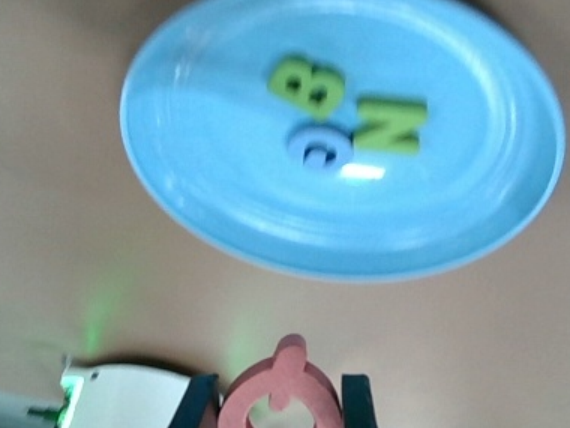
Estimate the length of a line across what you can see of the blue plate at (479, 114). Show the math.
Actual size ≈ 18.8 cm
Edges: (120, 126), (563, 126)
Size in the image = 563 - 120 = 443 px
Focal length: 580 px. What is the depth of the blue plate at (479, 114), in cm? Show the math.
Depth = focal length × actual size / size in the image = 580 × 18.8 / 443 = 24.6 cm
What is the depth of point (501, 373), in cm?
48.2
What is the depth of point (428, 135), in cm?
27.1
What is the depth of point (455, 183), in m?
0.29
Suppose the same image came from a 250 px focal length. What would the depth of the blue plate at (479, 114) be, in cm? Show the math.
Depth = focal length × actual size / size in the image = 250 × 18.8 / 443 = 10.6 cm
